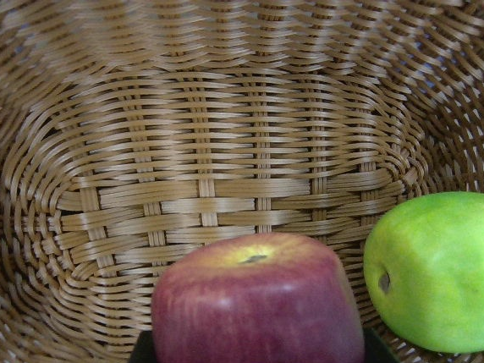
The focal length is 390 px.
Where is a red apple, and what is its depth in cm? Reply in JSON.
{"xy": [258, 331], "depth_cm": 12.5}
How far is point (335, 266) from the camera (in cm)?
14.4
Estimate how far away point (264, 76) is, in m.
0.23
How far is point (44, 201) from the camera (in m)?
0.21
